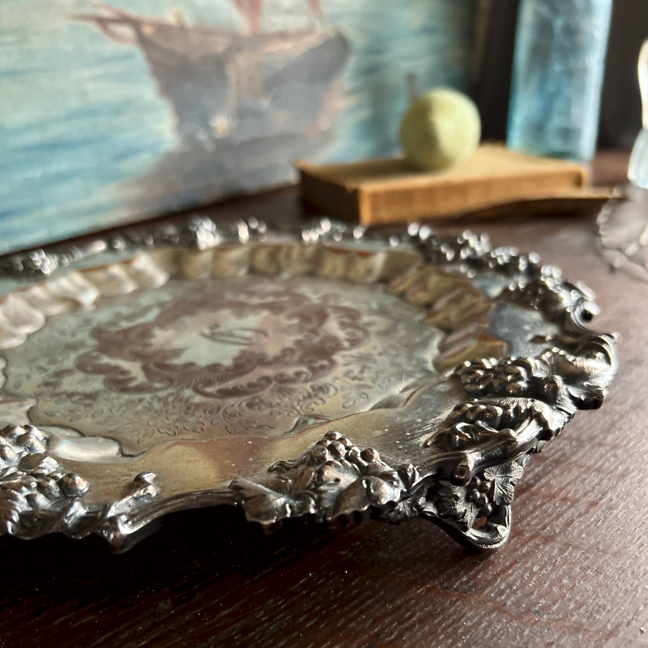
Judging from the image, how far is the point at (247, 235) from the worn tan book near (446, 188)?
=> 14.5 cm
Depth comparison between the worn tan book near (446, 188) and the point at (551, 326): which is farther?
=> the worn tan book near (446, 188)
What's the z-distance of the point at (247, 235) from the camera?
=> 52.1 cm
Does the point at (122, 512) fall at a range of less than 68 cm from the camera? True or false?
=> true
